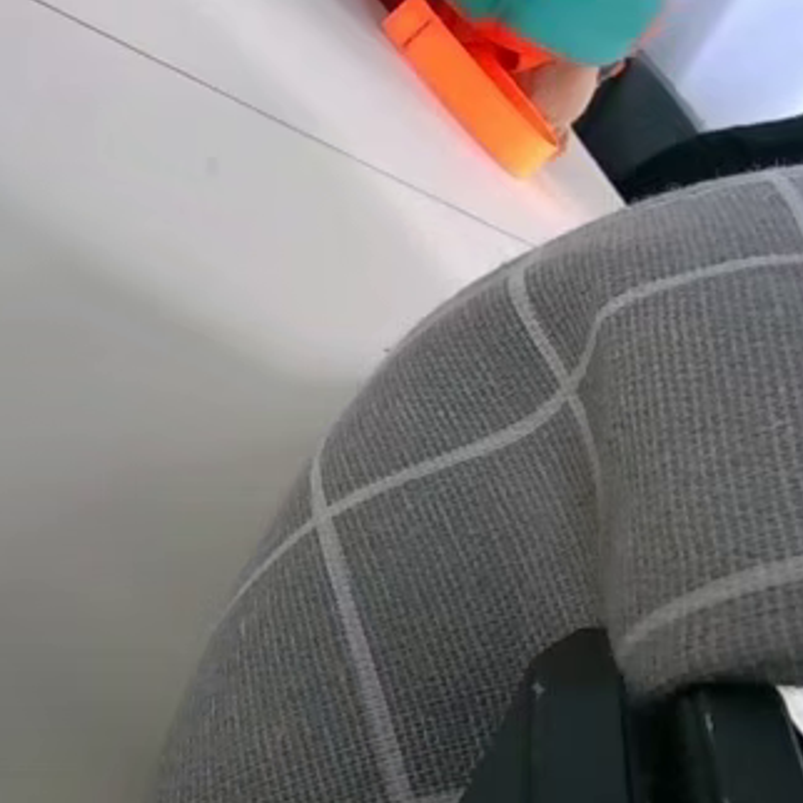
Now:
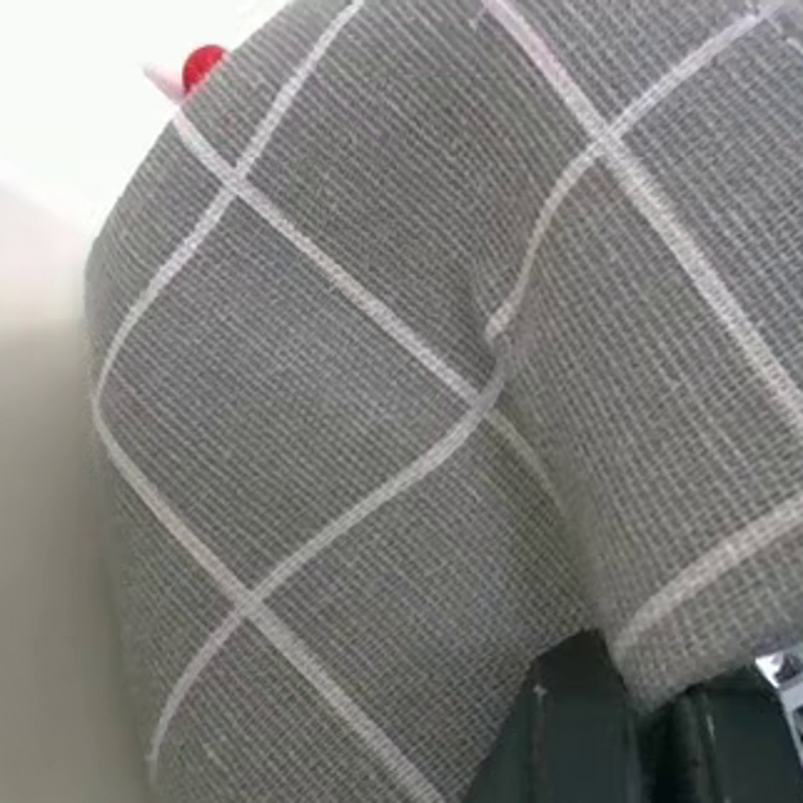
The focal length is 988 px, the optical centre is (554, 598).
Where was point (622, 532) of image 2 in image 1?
moved
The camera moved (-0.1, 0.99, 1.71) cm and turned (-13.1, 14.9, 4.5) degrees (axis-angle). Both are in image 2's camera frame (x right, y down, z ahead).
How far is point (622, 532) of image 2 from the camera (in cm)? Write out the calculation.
Same point in image 1: it moved, so can't triangulate
Depth ~ 8.6 cm
